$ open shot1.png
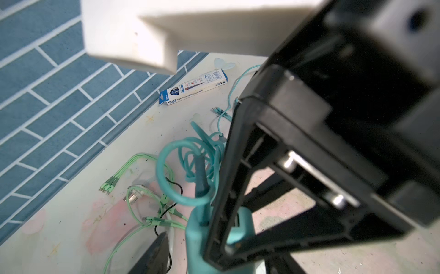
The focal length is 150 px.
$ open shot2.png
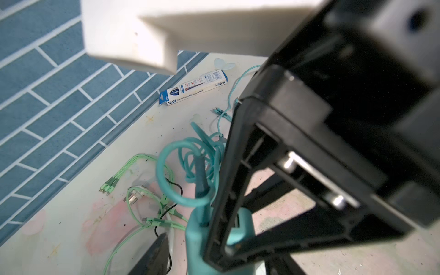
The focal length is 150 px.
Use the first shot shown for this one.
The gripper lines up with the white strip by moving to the left.
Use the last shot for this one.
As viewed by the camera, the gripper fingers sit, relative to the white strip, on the right.
